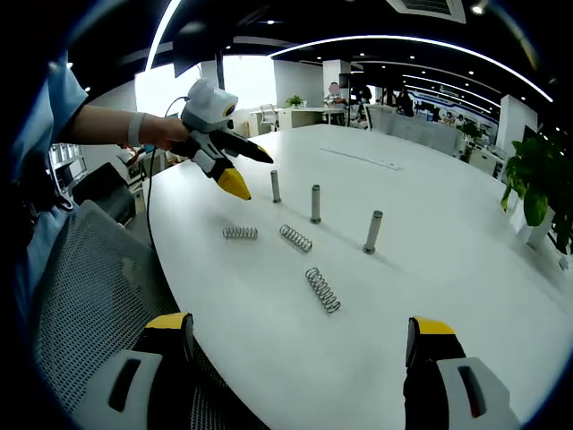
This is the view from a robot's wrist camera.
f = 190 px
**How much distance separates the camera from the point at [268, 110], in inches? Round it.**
Estimated at 146 inches.

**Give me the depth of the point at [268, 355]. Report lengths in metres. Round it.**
0.14 metres or so.

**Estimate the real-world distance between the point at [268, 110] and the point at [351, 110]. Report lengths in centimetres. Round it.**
approx 185 centimetres

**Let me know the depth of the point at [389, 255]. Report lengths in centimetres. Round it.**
It's 22 centimetres away.

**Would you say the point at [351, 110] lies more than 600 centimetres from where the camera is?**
No

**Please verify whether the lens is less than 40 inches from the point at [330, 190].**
Yes

